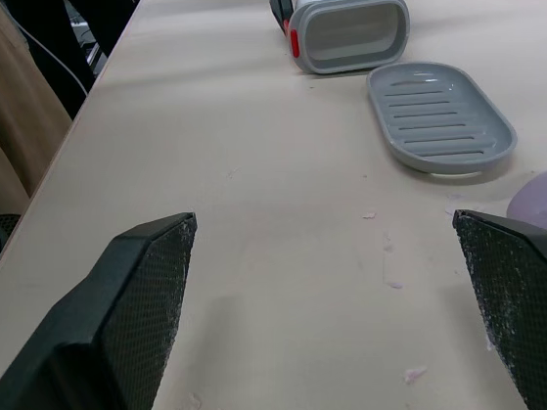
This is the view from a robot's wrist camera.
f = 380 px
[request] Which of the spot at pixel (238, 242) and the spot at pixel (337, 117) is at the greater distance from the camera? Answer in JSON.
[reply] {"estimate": "spot at pixel (337, 117)"}
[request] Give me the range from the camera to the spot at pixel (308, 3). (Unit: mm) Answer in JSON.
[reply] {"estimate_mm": 233}
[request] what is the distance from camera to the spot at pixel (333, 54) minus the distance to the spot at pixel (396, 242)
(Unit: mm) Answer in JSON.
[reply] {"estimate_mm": 110}
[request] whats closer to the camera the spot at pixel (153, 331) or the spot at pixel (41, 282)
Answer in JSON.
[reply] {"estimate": "spot at pixel (153, 331)"}
